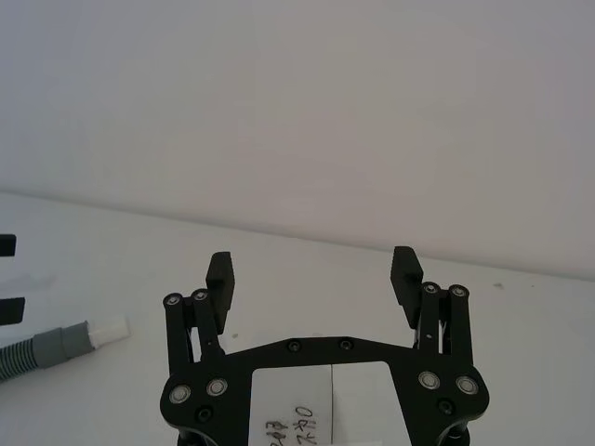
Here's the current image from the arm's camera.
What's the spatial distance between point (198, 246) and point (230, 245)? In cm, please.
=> ~3.7cm
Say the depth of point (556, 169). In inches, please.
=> ~14.4in
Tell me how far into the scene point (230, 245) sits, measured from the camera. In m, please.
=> ~0.440m
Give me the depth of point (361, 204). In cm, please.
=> ~43.2cm
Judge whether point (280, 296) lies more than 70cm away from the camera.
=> no
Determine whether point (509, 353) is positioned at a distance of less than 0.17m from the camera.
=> no
